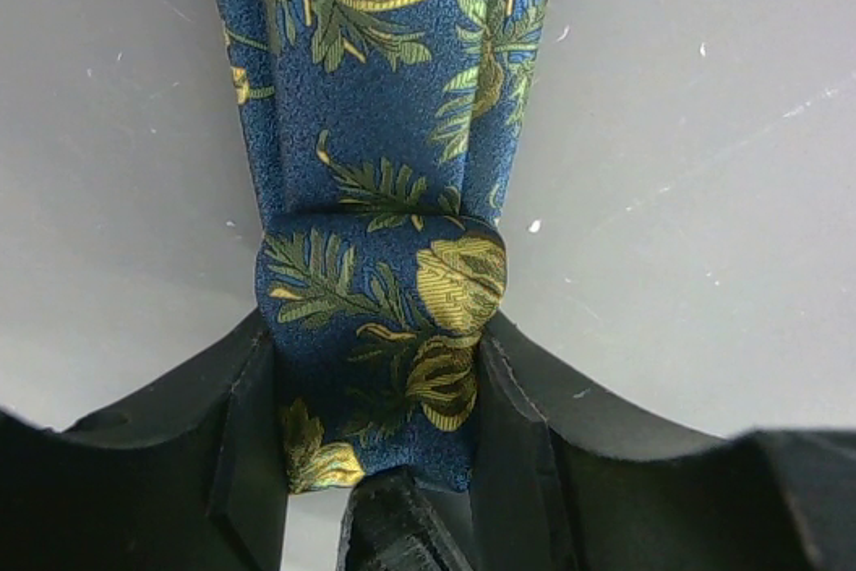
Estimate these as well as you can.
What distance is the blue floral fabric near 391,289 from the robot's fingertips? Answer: ~1.7 inches
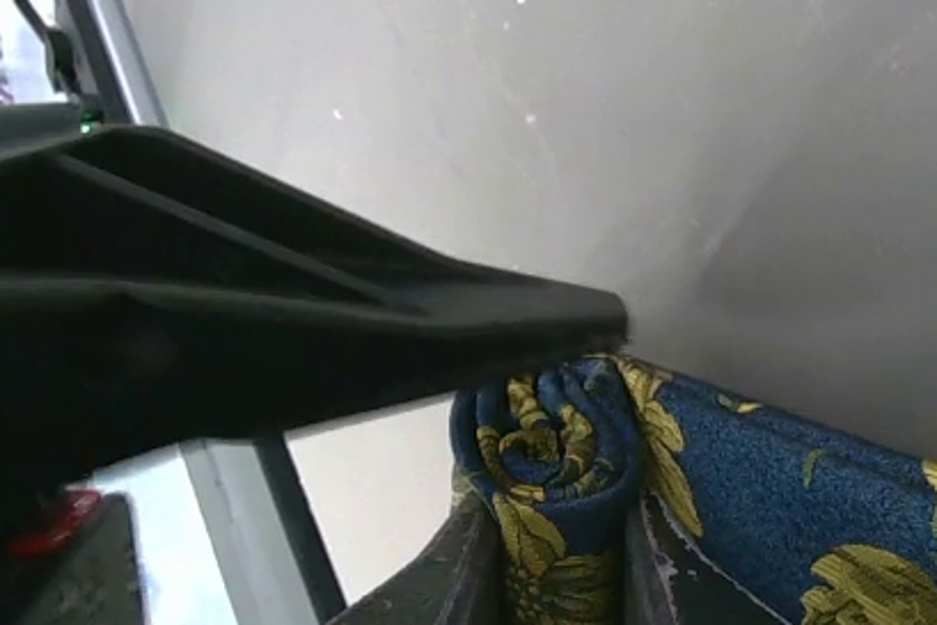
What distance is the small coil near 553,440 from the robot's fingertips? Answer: ~0.6 inches
